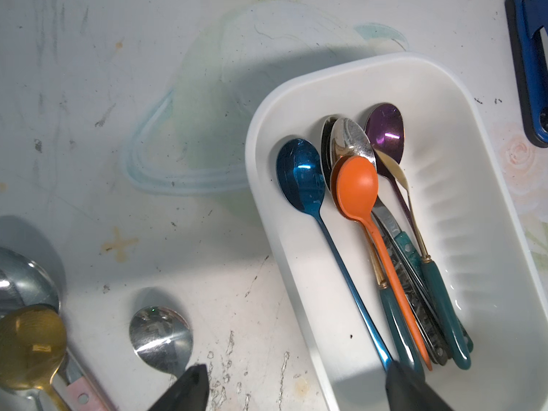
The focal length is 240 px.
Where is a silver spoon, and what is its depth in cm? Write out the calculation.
Position in the image: (160, 336)
Edges: (130, 323), (191, 352)
Size in pixels = sqrt((191 - 130)^2 + (352 - 323)^2) = 68 px
Physical size: about 4.4 cm
Depth = focal length * physical size / size in pixels = 240 * 4.4 / 68 = 15.5 cm
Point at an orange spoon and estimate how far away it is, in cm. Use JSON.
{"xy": [354, 183], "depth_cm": 18.5}
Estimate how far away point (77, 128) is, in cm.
17.8
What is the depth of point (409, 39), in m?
0.240
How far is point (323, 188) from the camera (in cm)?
19.0
